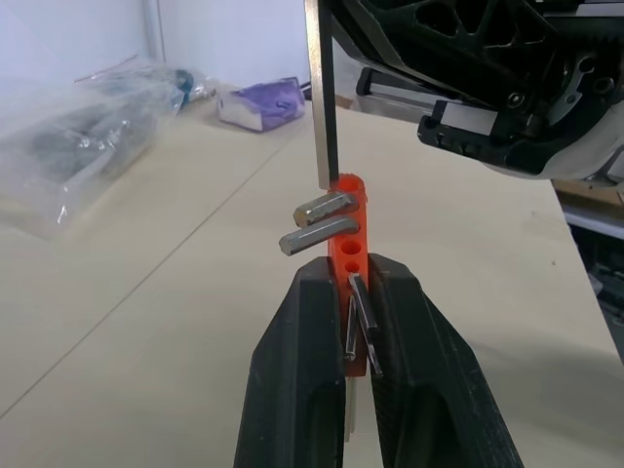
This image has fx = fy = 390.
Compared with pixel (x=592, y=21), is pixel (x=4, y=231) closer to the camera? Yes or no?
no
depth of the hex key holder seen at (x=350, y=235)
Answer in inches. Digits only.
3.4
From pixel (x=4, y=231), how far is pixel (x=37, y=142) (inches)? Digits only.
4.2
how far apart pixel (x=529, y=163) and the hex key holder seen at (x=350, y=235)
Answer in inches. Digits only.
2.9
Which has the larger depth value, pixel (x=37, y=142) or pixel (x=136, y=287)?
pixel (x=37, y=142)
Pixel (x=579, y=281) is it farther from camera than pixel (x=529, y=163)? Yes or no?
yes
